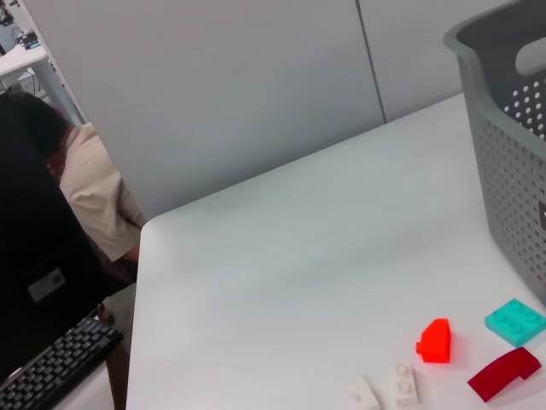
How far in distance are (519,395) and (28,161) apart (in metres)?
0.601

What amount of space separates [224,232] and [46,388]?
401 millimetres

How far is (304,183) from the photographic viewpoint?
2.214 ft

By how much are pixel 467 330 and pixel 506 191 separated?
0.110m

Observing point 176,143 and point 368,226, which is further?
point 176,143

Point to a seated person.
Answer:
(85,192)

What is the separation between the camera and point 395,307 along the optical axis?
1.457 ft

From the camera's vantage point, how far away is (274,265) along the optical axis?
1.802 ft

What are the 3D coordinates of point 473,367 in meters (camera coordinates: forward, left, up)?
(0.373, -0.139, -0.114)

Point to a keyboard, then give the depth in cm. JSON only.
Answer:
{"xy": [59, 362], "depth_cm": 82.4}

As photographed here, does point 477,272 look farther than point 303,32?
No

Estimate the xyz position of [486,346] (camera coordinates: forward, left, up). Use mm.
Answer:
(384, -153, -102)

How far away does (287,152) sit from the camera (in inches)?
29.48

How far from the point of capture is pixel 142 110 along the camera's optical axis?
688 mm

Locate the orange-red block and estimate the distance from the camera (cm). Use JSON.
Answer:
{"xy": [435, 339], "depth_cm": 38.6}

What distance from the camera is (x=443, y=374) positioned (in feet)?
1.236

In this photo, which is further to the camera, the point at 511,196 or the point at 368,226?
the point at 368,226

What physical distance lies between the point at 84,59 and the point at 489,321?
0.543 m

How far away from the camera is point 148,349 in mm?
505

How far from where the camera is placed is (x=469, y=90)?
1.237ft
